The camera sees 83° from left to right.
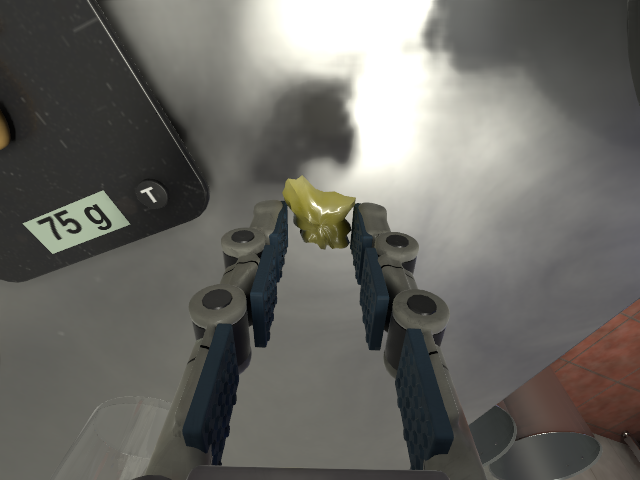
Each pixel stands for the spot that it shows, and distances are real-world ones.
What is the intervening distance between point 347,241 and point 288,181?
36 millimetres

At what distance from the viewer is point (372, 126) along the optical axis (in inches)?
7.83

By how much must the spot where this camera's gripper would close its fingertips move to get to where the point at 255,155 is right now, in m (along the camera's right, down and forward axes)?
(-0.037, -0.052, 0.069)

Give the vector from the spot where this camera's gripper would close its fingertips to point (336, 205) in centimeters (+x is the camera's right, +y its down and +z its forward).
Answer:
(0.7, -1.7, 0.4)

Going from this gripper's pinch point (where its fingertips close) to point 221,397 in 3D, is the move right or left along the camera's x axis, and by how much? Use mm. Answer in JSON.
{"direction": "left", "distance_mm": 21}

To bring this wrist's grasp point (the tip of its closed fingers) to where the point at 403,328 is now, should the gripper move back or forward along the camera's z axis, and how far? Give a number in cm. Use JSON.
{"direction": "back", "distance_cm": 4.6}

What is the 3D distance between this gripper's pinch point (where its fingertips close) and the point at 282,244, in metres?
0.015

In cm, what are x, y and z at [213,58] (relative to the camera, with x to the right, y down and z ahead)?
(-5.4, -9.2, 18.1)

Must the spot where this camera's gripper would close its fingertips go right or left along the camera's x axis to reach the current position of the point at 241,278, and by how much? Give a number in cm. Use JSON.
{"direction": "left", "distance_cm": 2.3}

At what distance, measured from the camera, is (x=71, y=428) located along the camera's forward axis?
0.373 m

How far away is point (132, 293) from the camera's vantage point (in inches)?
10.59

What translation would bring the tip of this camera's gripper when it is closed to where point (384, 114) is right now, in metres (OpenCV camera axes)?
(0.035, -0.071, 0.055)

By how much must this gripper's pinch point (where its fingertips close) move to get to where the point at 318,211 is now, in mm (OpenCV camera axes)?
(0, -15, 5)

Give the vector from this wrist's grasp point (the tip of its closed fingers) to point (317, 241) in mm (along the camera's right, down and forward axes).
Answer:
(-1, -2, 10)

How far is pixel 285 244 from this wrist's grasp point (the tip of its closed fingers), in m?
0.016

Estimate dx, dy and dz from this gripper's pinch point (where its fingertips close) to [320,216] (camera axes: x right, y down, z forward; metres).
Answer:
(0.000, -0.013, 0.005)

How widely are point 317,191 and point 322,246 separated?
0.023m

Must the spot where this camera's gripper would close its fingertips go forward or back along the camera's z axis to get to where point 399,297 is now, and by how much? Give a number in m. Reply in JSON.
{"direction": "back", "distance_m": 0.042}

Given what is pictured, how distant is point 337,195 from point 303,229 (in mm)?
20

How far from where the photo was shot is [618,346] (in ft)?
4.857
